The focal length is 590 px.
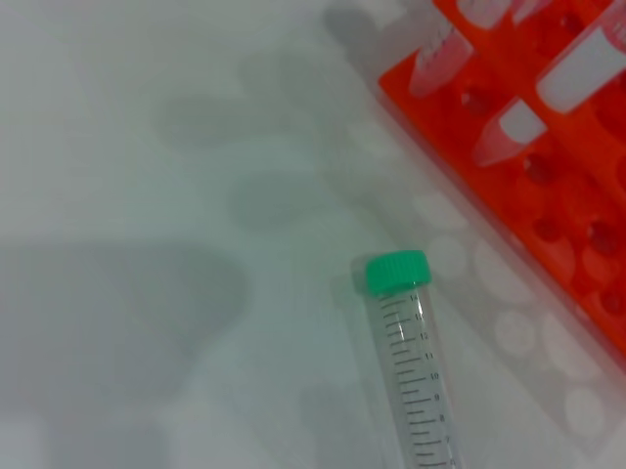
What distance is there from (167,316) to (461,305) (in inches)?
3.98

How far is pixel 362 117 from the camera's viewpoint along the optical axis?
0.226 meters

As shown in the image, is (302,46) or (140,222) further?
(302,46)

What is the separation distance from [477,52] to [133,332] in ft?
0.438

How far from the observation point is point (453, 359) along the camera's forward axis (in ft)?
0.668

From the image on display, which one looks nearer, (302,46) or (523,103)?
(523,103)

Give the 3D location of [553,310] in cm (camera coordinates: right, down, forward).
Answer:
(9.1, 2.7, 22.1)

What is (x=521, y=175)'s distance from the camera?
0.226 meters

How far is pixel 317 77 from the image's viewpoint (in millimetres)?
226

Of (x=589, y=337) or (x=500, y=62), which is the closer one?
(x=500, y=62)

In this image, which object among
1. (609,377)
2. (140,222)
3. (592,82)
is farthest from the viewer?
(609,377)

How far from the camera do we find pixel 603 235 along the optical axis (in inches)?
9.01

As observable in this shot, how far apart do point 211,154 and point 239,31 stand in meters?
0.053

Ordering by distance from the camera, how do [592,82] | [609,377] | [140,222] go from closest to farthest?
[592,82]
[140,222]
[609,377]

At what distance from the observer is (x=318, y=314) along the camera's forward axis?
0.642ft

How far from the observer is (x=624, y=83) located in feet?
0.658

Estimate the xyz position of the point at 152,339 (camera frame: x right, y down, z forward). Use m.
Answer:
(-0.046, 0.031, 0.179)

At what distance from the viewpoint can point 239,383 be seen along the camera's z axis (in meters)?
0.182

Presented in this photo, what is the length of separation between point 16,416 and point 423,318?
12.0cm

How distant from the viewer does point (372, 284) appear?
0.194 meters

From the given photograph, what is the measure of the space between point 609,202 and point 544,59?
7.4 centimetres

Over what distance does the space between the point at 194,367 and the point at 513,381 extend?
109 millimetres

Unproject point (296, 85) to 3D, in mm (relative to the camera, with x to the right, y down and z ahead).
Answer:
(-4, -57, 222)
